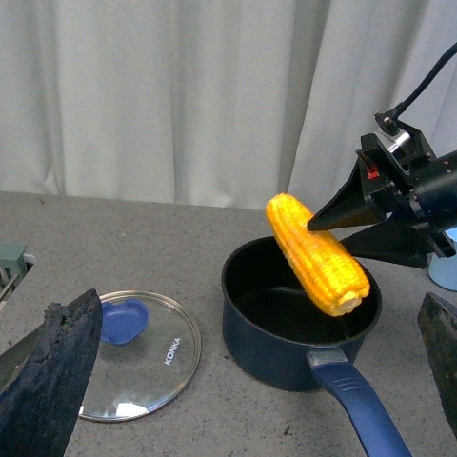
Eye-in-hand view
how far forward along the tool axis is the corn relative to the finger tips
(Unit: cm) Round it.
16 centimetres.
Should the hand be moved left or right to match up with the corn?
Right.
